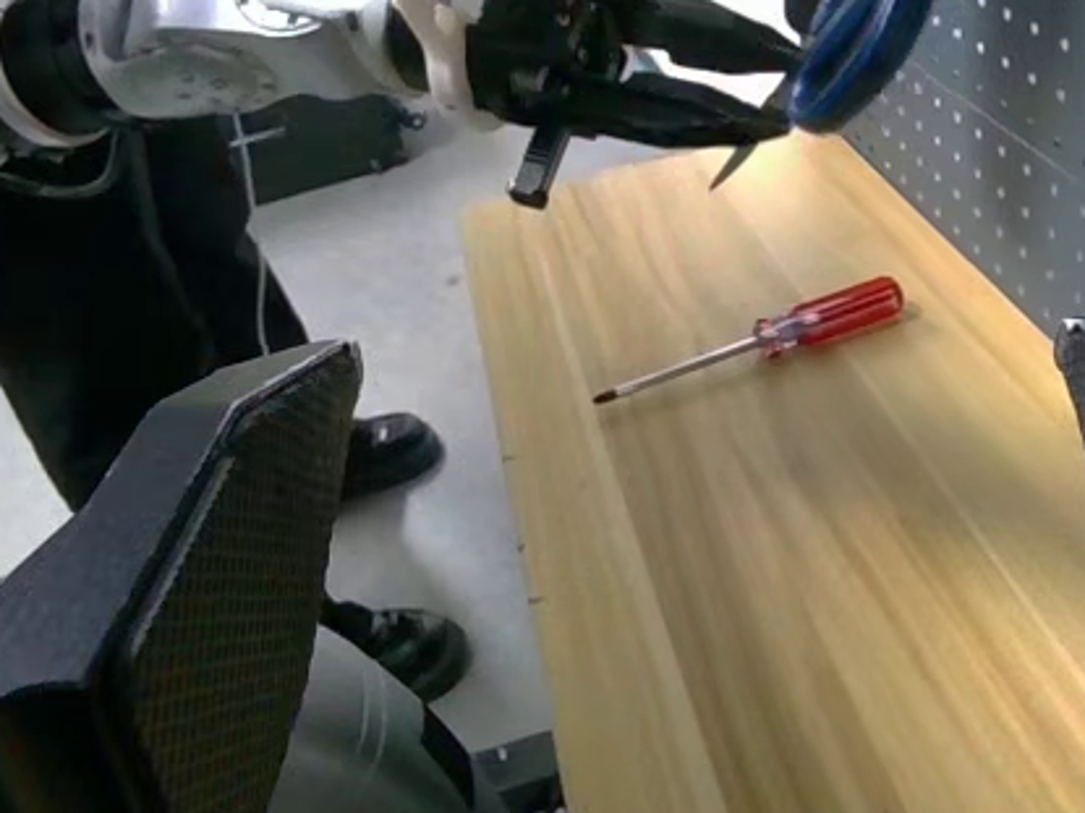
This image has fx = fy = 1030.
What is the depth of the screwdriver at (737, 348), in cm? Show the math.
Actual size: about 17.8 cm
Edge pixels: (593, 397), (901, 294)
Size in pixels = sqrt((901 - 593)^2 + (397 - 294)^2) = 325 px
Distance = focal length * actual size / size in pixels = 1030 * 17.8 / 325 = 56.4 cm
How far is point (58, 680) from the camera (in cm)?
5.6
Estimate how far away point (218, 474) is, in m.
0.07
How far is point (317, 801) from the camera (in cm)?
49.3
